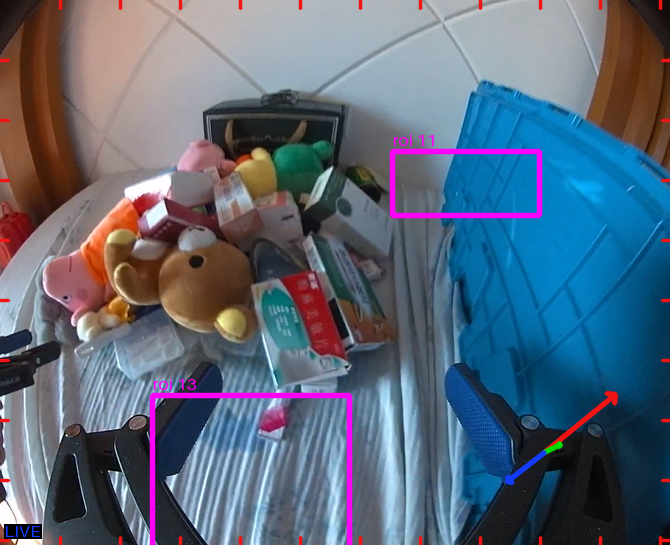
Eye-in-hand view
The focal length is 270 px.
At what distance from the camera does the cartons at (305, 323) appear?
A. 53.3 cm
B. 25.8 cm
B. 25.8 cm
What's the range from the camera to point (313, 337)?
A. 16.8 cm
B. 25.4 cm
B. 25.4 cm
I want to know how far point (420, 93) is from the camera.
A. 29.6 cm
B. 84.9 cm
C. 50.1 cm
C. 50.1 cm
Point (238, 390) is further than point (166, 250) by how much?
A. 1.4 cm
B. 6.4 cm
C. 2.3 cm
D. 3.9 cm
D. 3.9 cm
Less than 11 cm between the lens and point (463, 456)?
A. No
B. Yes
A. No
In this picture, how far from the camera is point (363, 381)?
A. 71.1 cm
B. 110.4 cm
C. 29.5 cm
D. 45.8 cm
C. 29.5 cm
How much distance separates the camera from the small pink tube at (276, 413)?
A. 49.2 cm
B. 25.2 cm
B. 25.2 cm
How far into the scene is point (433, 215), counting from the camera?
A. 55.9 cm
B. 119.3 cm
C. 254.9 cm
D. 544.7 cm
A. 55.9 cm
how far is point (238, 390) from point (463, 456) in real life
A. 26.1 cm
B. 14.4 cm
A. 26.1 cm
